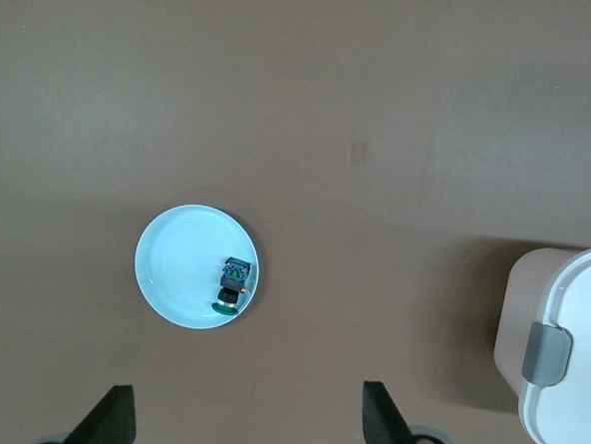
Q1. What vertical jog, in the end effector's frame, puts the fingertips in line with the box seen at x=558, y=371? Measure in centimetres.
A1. Down 9.4 cm

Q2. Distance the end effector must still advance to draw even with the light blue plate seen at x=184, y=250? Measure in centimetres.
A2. 41.6 cm

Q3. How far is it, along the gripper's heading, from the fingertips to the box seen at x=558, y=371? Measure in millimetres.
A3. 235 mm

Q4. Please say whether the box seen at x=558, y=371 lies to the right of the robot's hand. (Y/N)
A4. Y

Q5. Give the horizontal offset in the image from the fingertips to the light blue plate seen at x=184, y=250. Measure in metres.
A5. Left 0.125 m

